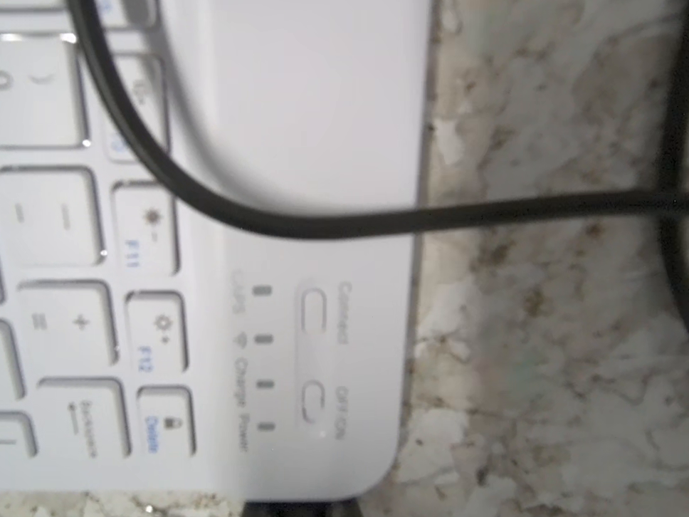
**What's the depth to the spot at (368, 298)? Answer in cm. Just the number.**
8

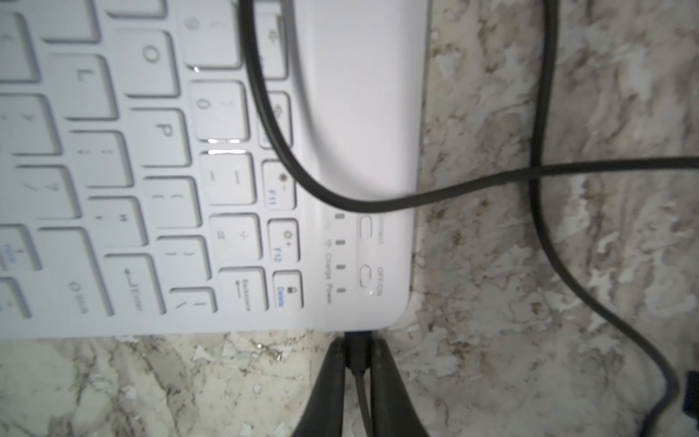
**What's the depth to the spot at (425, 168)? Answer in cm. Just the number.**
8

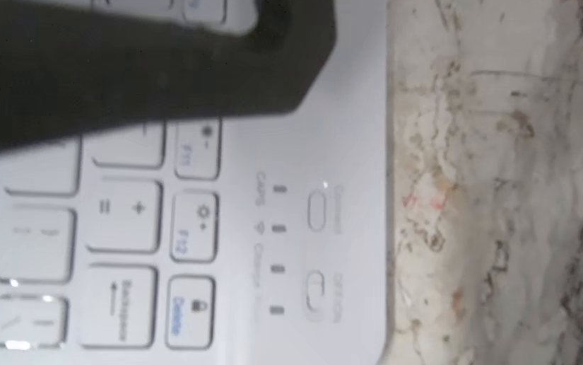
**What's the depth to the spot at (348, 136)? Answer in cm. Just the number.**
11

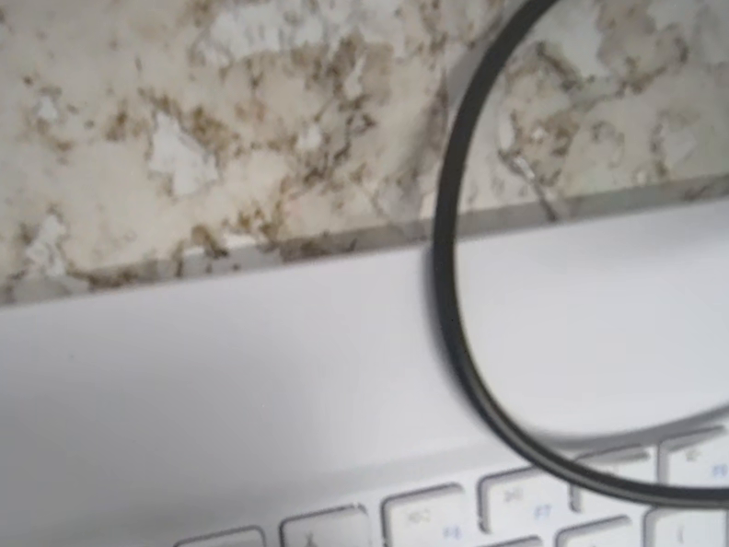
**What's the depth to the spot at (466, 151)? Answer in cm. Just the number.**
9

